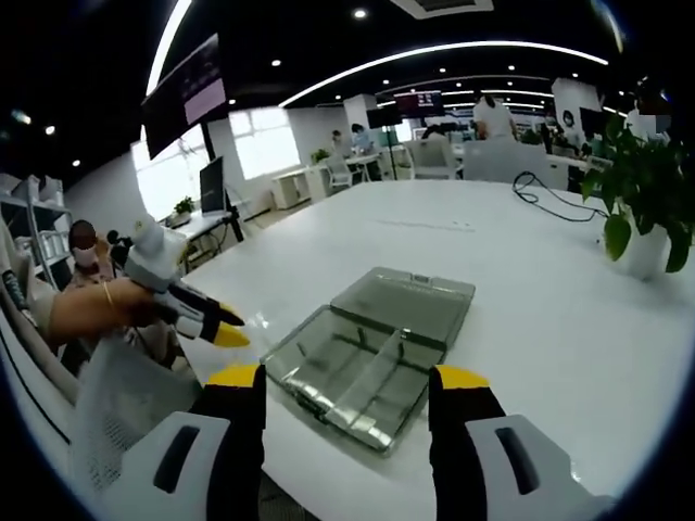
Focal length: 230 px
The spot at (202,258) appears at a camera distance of 300 centimetres.
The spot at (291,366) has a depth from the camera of 25 centimetres.
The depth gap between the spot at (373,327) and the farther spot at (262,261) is 33 centimetres.
